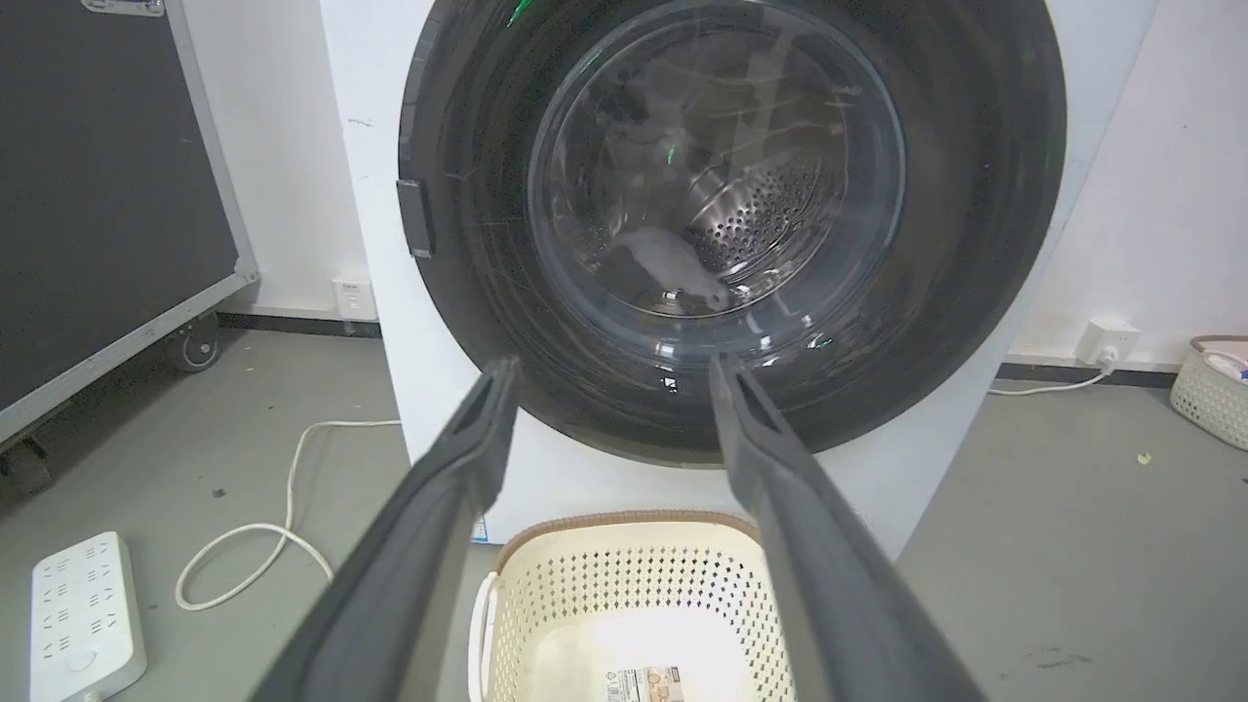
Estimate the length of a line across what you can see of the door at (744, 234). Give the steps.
True size ≈ 47.0 cm
Endpoints: (427, 234), (1044, 234)
Apparent size = 1044 - 427 = 617 px
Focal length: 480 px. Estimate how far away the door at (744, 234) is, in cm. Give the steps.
Distance = focal length · true size / apparent size = 480 · 47.0 / 617 = 36.6 cm
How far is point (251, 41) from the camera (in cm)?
83.2
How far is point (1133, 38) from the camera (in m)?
0.312
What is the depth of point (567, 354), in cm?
44.8
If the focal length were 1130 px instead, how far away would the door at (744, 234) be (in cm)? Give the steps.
Distance = focal length · true size / apparent size = 1130 · 47.0 / 617 = 86.1 cm
